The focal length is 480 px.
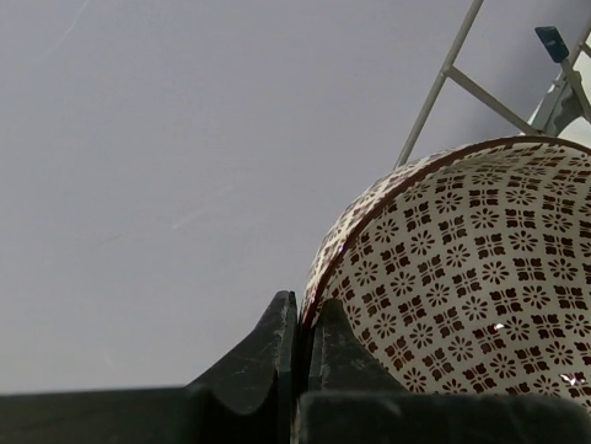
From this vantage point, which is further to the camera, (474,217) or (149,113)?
(149,113)

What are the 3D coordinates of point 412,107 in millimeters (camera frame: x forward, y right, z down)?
(370, 90, -88)

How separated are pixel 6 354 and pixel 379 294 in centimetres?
32.2

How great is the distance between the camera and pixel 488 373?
171 millimetres

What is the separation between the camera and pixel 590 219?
15.0 cm

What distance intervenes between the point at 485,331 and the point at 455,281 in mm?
23

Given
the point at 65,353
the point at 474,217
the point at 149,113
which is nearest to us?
the point at 474,217

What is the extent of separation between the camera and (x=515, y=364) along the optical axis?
0.551 feet

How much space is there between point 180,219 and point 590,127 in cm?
28.2

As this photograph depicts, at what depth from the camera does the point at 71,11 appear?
0.279 meters

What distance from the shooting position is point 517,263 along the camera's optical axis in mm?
169

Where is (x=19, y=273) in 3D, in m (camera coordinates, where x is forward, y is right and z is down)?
(0.339, -0.188, 0.036)

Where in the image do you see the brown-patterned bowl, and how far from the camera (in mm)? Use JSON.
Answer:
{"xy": [501, 271], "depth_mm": 171}

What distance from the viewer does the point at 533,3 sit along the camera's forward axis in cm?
35.7

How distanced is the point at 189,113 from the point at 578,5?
1.015ft

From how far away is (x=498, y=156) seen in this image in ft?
0.453

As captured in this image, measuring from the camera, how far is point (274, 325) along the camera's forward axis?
0.115 m
